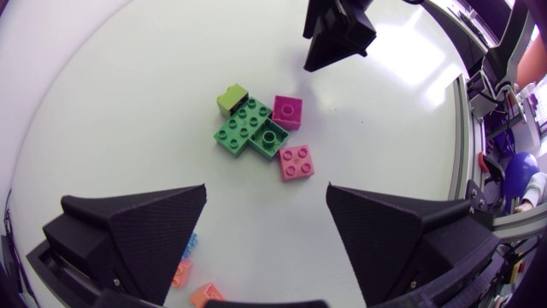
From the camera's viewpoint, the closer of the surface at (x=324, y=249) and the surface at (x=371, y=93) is the surface at (x=324, y=249).
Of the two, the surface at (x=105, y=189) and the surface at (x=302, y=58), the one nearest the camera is the surface at (x=105, y=189).
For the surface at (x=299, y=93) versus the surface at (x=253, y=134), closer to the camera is the surface at (x=253, y=134).
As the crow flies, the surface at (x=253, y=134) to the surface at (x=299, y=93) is 9.0 centimetres.
